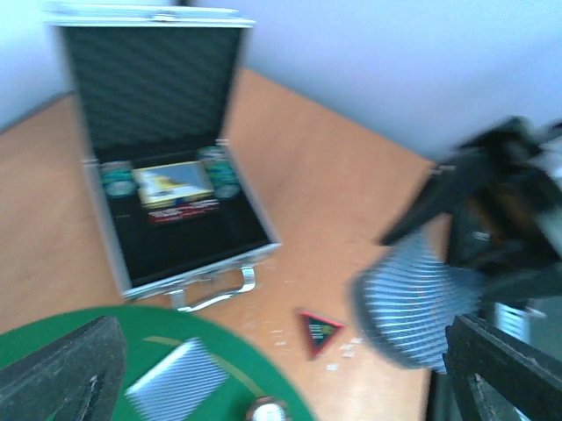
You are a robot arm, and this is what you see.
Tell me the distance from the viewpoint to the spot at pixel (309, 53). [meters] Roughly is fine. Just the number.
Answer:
0.75
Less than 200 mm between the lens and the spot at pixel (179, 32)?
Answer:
no
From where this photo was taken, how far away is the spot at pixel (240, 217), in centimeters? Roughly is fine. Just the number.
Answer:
51
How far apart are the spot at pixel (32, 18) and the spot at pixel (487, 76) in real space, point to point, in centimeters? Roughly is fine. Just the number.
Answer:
76
